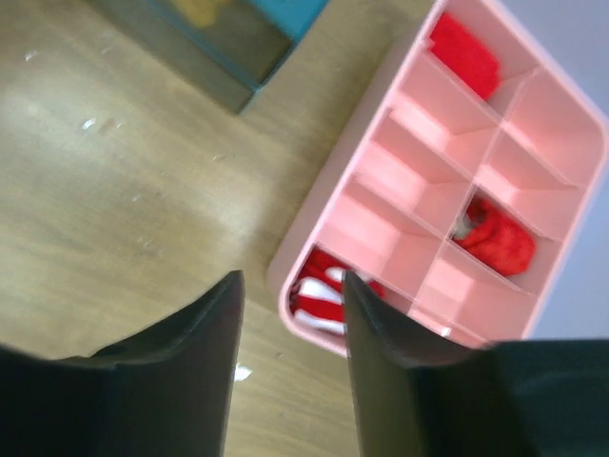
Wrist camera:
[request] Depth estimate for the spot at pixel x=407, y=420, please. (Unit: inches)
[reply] around 2.4 in
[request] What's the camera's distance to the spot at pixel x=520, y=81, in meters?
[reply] around 0.338 m
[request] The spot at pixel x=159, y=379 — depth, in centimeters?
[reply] around 6.5 cm
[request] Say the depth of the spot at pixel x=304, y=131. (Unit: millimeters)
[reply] around 342 mm
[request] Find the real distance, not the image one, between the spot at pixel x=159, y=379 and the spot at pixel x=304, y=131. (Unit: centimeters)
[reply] around 30.2 cm
